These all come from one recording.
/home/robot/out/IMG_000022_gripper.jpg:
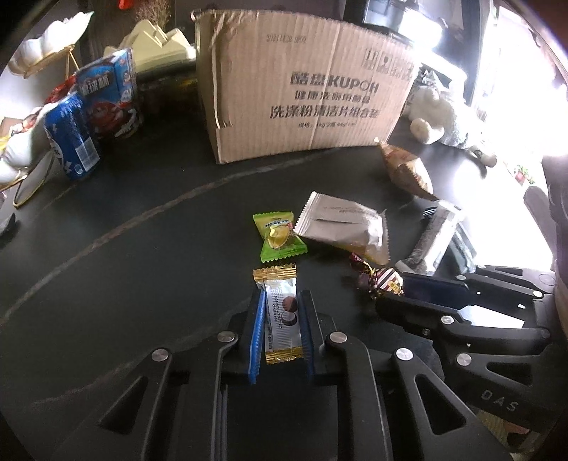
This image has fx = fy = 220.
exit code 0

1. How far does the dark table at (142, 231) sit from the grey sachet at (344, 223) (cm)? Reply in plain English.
About 15.9 cm apart.
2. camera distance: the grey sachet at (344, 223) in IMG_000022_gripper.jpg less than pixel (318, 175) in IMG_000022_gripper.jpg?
yes
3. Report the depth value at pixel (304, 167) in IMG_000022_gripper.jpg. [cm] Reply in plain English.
About 21.4 cm from the camera.
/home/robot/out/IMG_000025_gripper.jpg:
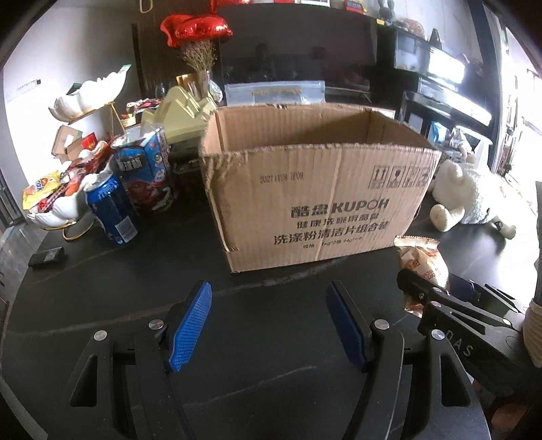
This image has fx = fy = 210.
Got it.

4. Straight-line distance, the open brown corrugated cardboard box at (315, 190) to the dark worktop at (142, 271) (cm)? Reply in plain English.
Close to 24.0 cm.
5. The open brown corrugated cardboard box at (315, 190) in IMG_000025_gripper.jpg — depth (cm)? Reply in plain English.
The depth is 16.3 cm.
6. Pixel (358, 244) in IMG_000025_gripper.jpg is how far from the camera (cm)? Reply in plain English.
Around 23.2 cm.
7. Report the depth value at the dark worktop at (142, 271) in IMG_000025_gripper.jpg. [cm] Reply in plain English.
Approximately 24.2 cm.
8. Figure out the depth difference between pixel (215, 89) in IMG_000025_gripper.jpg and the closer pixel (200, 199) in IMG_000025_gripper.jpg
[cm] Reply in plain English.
I'd say 81.4 cm.
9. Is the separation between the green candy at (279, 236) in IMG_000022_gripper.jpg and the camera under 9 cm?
no
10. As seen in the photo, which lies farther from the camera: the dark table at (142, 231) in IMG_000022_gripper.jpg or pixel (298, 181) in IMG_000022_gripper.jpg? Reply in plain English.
Pixel (298, 181) in IMG_000022_gripper.jpg is the more distant one.
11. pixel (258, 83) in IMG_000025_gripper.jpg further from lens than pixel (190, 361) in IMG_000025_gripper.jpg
yes
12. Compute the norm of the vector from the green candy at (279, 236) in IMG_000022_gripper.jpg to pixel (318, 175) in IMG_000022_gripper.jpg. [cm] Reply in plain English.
About 9.6 cm.
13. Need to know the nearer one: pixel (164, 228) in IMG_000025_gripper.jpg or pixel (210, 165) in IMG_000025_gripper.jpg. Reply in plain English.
I'd say pixel (210, 165) in IMG_000025_gripper.jpg.
